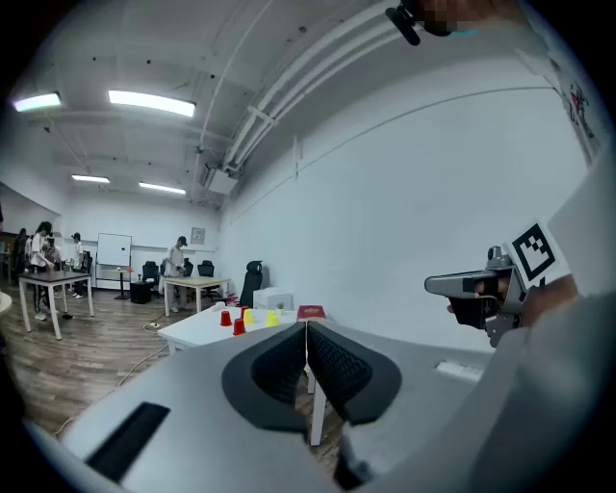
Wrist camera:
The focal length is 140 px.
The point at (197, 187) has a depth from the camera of 3.5m.
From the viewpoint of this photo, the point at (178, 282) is 2.1m away.
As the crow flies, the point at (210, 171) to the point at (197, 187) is 1.6m.
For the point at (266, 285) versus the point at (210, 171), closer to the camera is the point at (266, 285).
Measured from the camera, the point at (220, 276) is 4.1m away.
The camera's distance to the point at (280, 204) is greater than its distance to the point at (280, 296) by 0.4m.
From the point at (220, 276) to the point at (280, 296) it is 3.6m.
